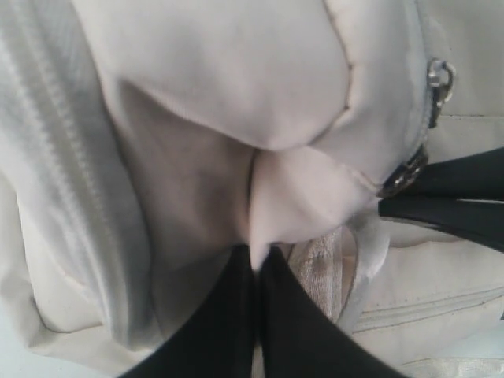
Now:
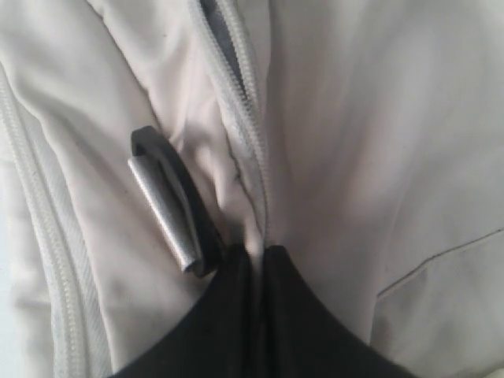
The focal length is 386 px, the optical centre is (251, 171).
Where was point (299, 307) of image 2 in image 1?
on the gripper
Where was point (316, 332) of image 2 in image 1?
on the gripper
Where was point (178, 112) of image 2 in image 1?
out of view
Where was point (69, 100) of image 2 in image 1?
out of view
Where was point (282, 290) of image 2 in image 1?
on the gripper
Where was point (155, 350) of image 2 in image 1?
on the gripper
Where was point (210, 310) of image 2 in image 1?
on the gripper
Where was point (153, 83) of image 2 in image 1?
out of view
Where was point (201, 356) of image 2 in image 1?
on the gripper
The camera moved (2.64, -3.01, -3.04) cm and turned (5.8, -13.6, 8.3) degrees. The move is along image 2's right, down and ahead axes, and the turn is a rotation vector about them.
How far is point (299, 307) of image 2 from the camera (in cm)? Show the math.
In image 1: it moves with the camera, so can't triangulate
Estimated depth ≈ 8.2 cm
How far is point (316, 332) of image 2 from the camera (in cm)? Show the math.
In image 1: it moves with the camera, so can't triangulate
Estimated depth ≈ 7.3 cm
